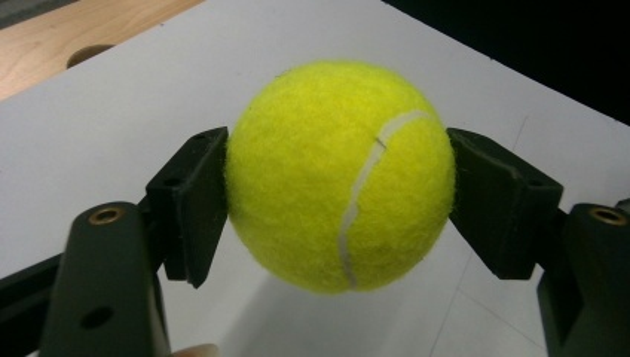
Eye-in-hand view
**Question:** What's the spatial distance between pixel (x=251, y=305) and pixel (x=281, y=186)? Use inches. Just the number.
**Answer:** 4.8

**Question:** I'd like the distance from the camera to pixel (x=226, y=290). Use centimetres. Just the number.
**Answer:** 16.8

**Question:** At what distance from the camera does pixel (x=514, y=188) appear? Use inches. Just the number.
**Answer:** 2.9

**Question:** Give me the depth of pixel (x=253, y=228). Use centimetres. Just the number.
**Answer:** 7.3

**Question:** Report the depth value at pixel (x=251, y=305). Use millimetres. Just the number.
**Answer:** 166

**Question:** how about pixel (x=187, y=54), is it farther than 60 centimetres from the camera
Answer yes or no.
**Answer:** No.

